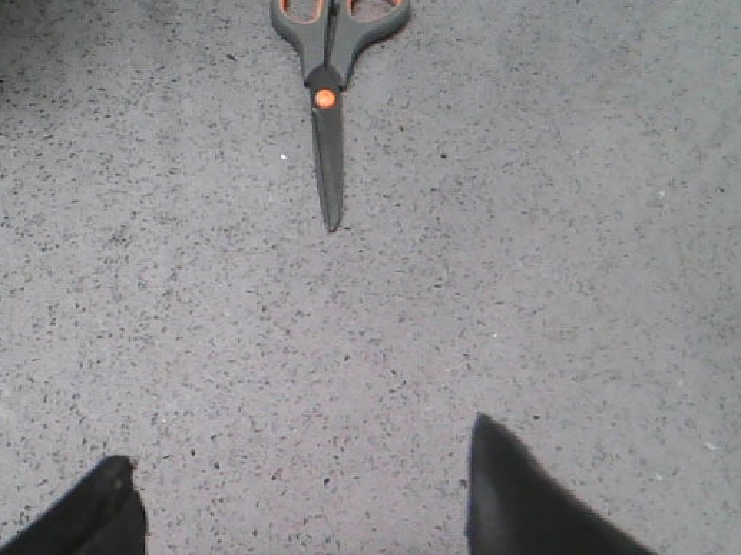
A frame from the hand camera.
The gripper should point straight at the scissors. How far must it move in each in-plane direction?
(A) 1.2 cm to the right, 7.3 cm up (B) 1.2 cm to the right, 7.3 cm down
A
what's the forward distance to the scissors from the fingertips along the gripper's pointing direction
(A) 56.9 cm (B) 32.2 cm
B
